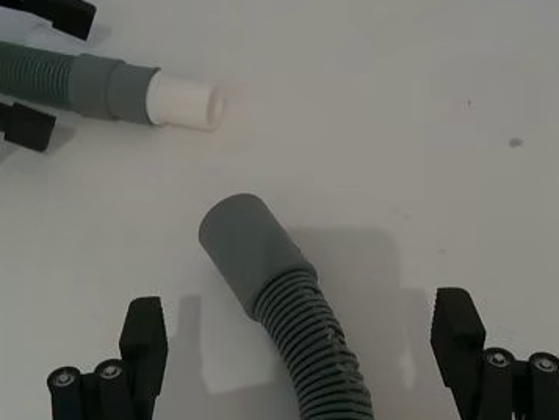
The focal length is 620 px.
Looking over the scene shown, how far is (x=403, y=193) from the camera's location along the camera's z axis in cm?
23.5

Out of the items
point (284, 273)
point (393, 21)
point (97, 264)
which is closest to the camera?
point (284, 273)

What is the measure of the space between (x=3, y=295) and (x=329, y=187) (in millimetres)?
130

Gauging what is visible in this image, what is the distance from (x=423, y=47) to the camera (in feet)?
0.915

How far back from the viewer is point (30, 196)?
0.836ft

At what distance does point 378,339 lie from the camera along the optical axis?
0.664 feet

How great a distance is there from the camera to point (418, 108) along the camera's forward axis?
0.848 feet

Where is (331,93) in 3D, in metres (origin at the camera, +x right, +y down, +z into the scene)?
(0.022, -0.050, 0.269)

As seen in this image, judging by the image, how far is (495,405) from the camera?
0.453ft

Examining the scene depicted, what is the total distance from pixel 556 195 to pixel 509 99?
0.163 ft

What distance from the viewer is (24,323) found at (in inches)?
8.69

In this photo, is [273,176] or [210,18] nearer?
[273,176]

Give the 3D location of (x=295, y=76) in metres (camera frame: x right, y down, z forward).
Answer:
(0.007, -0.059, 0.277)

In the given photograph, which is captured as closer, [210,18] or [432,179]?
[432,179]

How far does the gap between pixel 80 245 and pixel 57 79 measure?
7.4 cm

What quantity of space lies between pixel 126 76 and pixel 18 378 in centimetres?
12.6

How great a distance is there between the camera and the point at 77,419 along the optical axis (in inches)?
5.40
